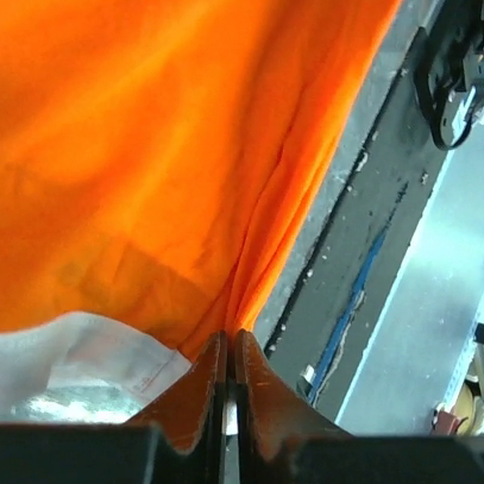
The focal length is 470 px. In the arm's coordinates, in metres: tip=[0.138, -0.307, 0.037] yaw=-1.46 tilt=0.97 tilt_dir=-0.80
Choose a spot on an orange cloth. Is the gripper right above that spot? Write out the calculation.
Orange cloth: at (108, 154)
Spot straight below the gripper: (181, 318)
Error right in the picture: about -0.015 m
Error up in the picture: about 0.056 m
Picture right, in the arm's axes = (cos(yaw), sin(yaw)) = (cos(-1.46), sin(-1.46)) = (0.111, -0.994)
Picture up, in the arm's axes = (-sin(yaw), cos(yaw)) = (0.994, 0.111)
Move = error right * picture right + error up * picture up = -0.015 * (0.111, -0.994) + 0.056 * (0.994, 0.111) = (0.054, 0.021) m
Goal = tip + move = (0.138, -0.307) + (0.054, 0.021) = (0.192, -0.286) m
Distance to move = sqrt(0.054^2 + 0.021^2) = 0.058 m
Lined up (within 0.02 m)? 0.058 >= 0.02, so no
